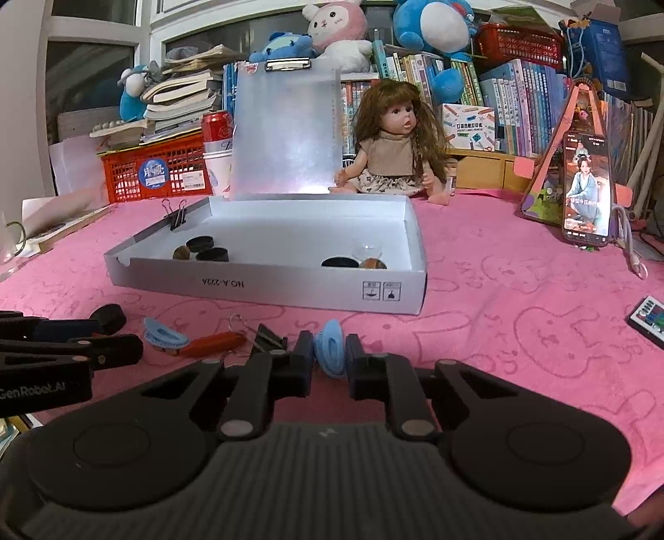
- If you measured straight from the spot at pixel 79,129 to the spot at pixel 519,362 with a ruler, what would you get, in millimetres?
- 980 mm
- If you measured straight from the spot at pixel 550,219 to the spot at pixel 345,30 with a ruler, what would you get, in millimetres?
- 597 mm
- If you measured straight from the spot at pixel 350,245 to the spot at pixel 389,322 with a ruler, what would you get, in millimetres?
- 134 mm
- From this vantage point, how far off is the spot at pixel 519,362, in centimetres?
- 16.2 cm
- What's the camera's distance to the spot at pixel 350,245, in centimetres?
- 33.1 cm
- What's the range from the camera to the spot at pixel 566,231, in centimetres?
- 33.2 cm
